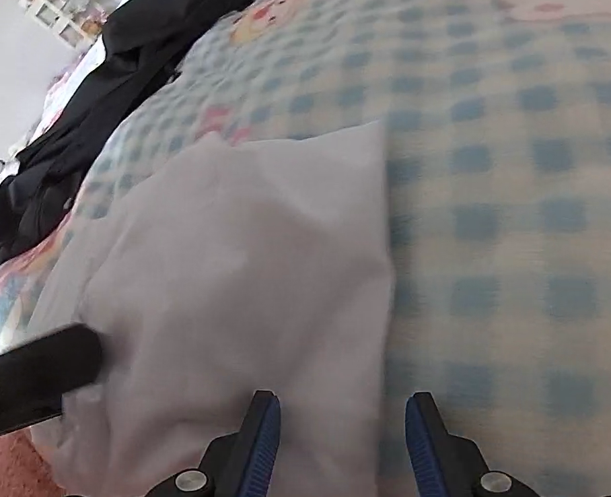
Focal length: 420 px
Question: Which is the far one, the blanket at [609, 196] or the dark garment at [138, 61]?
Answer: The dark garment

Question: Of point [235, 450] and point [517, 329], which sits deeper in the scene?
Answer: Point [517, 329]

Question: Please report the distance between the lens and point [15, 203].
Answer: 45.5 cm

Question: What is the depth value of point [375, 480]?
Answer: 10.6 cm

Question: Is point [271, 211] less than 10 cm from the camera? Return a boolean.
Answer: False

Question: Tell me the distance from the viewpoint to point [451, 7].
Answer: 21.5 cm

